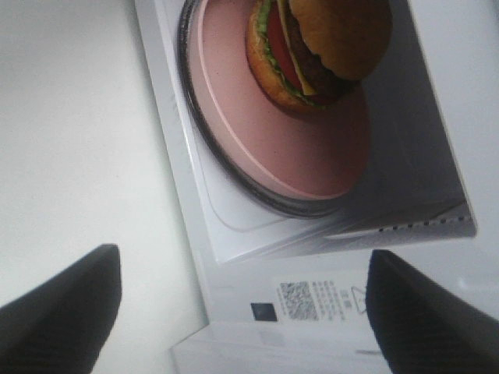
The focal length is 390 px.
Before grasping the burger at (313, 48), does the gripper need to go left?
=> no
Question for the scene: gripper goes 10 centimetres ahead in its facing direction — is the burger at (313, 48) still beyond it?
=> yes
